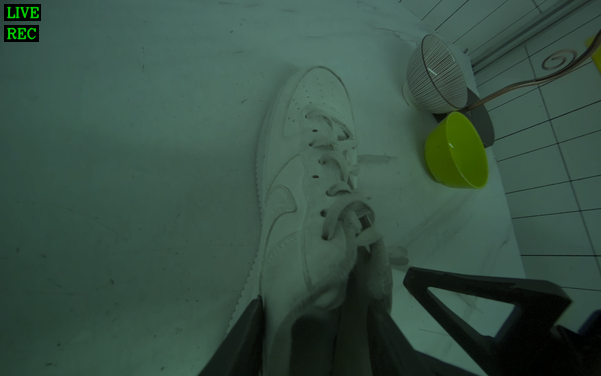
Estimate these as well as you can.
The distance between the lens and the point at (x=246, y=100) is 20.0 centimeters.
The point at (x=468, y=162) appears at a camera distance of 34.8 centimeters.
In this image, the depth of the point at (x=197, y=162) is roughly 16.7 centimeters.
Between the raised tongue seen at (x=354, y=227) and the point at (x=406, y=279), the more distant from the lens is the point at (x=406, y=279).
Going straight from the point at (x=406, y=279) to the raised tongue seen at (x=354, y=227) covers 9.7 centimeters.
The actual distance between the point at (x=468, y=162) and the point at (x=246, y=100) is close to 35.6 centimeters.
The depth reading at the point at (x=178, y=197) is 15.5 centimeters.
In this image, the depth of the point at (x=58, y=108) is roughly 13.3 centimeters.
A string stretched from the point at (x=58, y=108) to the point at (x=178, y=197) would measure 8.5 centimeters.
